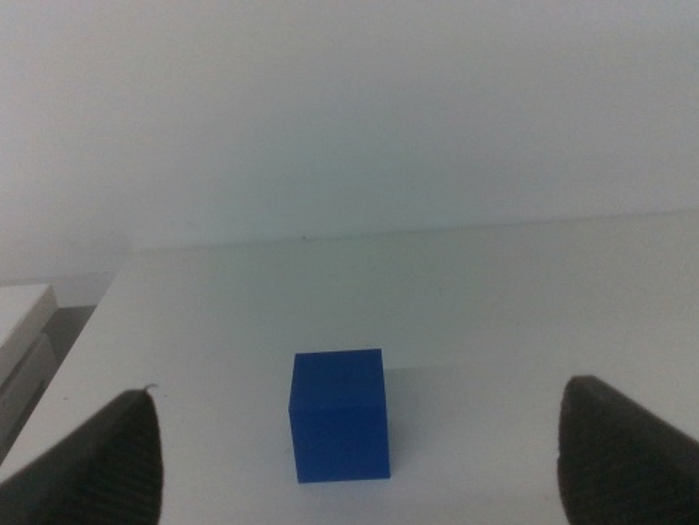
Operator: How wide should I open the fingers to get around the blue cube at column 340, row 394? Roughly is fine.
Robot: I'd estimate 5cm.
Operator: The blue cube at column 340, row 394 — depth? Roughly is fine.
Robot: Depth: 34cm.
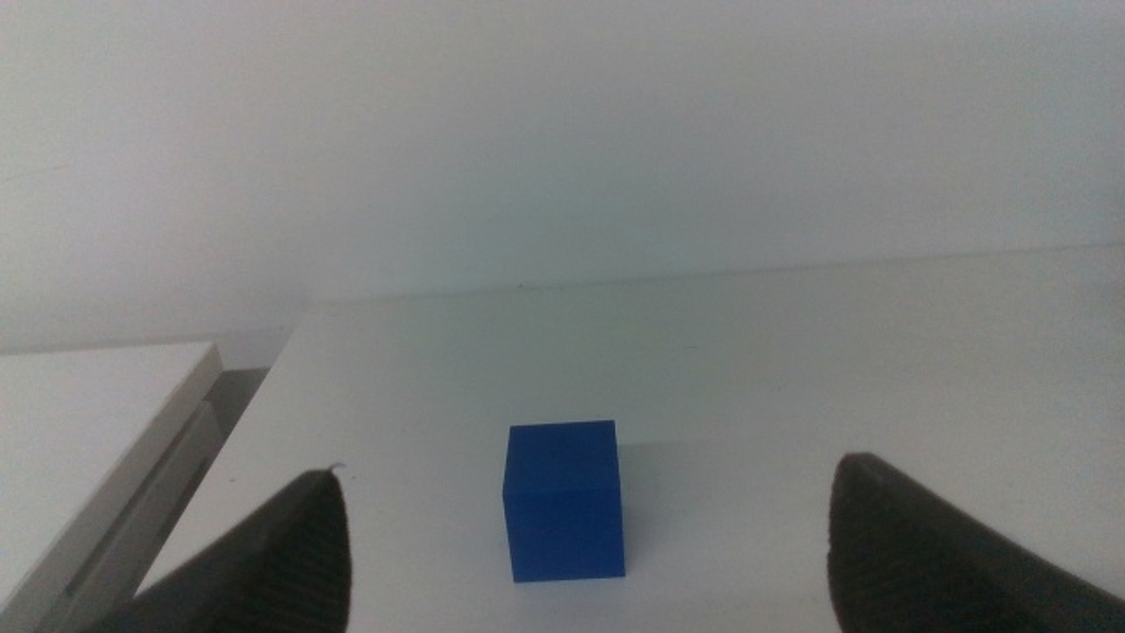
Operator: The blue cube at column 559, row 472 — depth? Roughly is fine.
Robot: Depth: 35cm.
